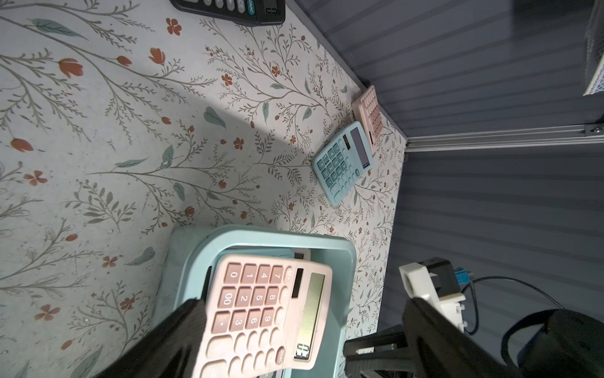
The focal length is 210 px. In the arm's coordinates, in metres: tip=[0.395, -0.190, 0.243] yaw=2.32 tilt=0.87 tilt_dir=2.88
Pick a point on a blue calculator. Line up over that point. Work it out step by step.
Blue calculator: pixel (344, 159)
Going straight down, the gripper lands at: (167, 227)
Offset right in the image ~ 0.329 m
Offset up in the image ~ 0.092 m
Image right, in the arm's axes = (cos(yaw), sin(yaw)) = (cos(2.32), sin(2.32)) = (-0.681, 0.732)
Image up, in the arm's axes = (-sin(yaw), cos(yaw)) = (-0.732, -0.681)
Move = offset right * image right + offset up * image up = 0.329 * (-0.681, 0.732) + 0.092 * (-0.732, -0.681) = (-0.291, 0.178) m
Target = tip + move = (0.395, -0.190) + (-0.291, 0.178) = (0.104, -0.012) m
Distance to move = sqrt((-0.291)**2 + 0.178**2) = 0.341 m
Lined up before the move (within 0.02 m)? 0.341 >= 0.02, so no
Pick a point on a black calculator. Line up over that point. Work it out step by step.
Black calculator: pixel (246, 12)
Going straight down, the gripper lands at: (167, 227)
Offset right in the image ~ 0.090 m
Offset up in the image ~ 0.259 m
Image right, in the arm's axes = (cos(yaw), sin(yaw)) = (cos(2.32), sin(2.32)) = (-0.681, 0.732)
Image up, in the arm's axes = (-sin(yaw), cos(yaw)) = (-0.732, -0.681)
Move = offset right * image right + offset up * image up = 0.090 * (-0.681, 0.732) + 0.259 * (-0.732, -0.681) = (-0.251, -0.110) m
Target = tip + move = (0.395, -0.190) + (-0.251, -0.110) = (0.144, -0.300) m
Distance to move = sqrt((-0.251)**2 + (-0.110)**2) = 0.274 m
Lined up before the move (within 0.02 m)? 0.274 >= 0.02, so no
